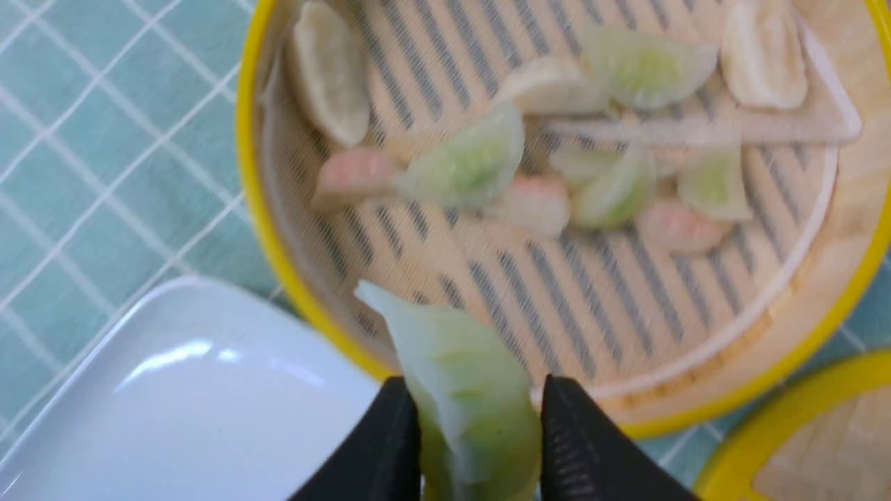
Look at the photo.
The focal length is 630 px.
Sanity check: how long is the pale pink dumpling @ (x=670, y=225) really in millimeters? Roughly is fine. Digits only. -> 35
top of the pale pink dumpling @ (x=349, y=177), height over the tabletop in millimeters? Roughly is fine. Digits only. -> 41
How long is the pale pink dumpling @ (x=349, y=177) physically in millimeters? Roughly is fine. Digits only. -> 37
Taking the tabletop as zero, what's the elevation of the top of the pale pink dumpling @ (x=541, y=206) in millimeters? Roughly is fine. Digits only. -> 48
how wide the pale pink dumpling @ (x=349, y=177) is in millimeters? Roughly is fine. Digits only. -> 23
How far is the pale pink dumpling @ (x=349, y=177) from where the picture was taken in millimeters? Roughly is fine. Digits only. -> 269
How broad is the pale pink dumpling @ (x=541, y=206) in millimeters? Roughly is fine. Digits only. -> 28
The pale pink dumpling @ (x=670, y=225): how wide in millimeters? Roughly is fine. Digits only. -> 20
